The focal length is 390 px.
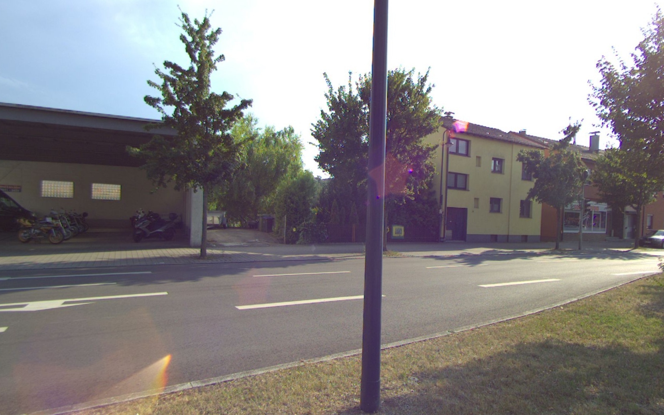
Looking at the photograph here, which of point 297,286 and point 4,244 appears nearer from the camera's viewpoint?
point 297,286

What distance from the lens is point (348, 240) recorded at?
70.8ft

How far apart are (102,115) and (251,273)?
10345 mm

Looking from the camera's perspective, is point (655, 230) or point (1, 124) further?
point (655, 230)

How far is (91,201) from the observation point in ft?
106

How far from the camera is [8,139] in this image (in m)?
20.7

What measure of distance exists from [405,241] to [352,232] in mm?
3280

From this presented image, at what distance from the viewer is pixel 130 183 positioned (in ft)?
110

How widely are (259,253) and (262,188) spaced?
13.6 meters

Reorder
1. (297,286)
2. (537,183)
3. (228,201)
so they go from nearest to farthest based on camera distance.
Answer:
(297,286) → (537,183) → (228,201)

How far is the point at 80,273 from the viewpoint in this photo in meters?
9.62

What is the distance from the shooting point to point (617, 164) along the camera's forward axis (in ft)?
23.8

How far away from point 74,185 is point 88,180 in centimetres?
104

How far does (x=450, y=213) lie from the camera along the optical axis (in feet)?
86.1

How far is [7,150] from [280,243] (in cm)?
1808

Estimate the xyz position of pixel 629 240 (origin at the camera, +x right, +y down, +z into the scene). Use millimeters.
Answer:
(25776, 2736, 33313)

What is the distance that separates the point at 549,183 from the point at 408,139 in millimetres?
12459

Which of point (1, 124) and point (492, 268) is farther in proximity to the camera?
point (1, 124)

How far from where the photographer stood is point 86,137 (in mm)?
19081

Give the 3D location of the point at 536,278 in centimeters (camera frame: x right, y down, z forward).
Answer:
(550, 182, 1033)

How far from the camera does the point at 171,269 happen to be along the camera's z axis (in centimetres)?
1072

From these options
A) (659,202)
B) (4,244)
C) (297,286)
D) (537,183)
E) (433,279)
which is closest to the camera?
(297,286)

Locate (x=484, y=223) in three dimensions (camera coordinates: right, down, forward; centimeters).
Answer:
(1077, 109, 2743)
